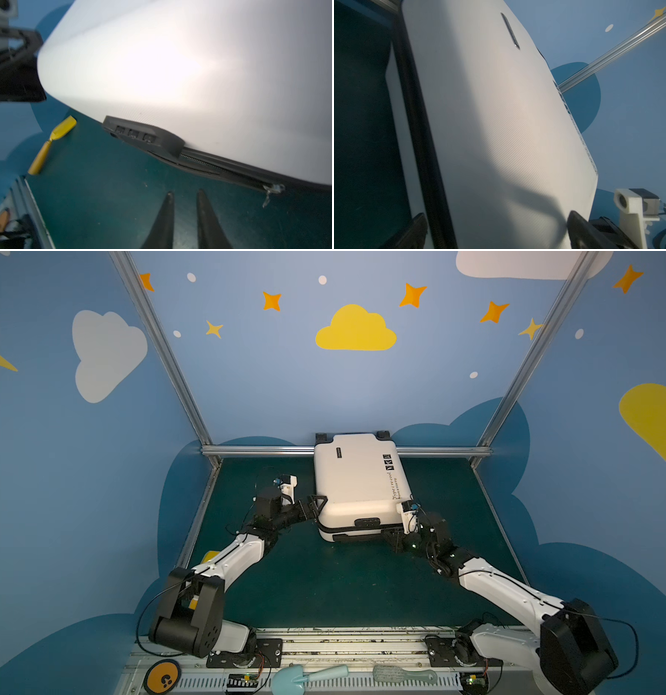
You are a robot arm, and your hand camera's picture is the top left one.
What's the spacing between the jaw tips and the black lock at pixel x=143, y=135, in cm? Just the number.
5
